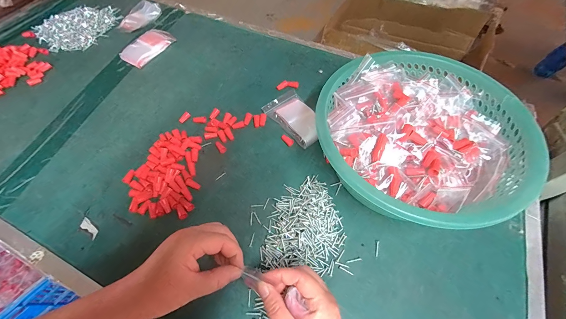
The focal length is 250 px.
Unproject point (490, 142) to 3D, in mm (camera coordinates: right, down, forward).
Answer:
(286, -23, 342)

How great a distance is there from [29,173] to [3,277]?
95.6cm

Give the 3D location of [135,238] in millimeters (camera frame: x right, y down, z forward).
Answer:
(-209, 111, 351)

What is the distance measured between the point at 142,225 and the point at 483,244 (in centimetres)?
48.1

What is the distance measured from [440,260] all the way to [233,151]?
34.2cm

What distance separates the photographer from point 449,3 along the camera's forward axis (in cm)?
112.1

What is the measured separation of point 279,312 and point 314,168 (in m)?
0.22

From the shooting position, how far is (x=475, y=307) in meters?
0.30

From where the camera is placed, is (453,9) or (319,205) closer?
(319,205)

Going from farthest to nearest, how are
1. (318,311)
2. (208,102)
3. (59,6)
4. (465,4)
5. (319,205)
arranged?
1. (465,4)
2. (59,6)
3. (208,102)
4. (319,205)
5. (318,311)

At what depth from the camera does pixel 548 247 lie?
361 mm

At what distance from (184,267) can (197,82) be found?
1.287 feet

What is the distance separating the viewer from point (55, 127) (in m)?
0.46

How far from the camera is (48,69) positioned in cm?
54.4

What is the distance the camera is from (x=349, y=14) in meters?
1.27

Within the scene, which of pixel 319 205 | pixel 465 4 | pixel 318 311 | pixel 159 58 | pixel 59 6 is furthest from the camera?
pixel 465 4

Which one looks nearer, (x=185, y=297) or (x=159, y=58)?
(x=185, y=297)

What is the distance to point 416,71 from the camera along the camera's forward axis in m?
0.40

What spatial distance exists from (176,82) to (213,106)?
10.9cm

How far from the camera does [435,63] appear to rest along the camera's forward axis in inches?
15.56

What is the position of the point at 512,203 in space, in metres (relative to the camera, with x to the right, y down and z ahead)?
(0.247, 0.047, 0.267)

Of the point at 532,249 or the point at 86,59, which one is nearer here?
the point at 532,249

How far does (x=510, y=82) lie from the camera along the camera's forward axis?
5.722 feet
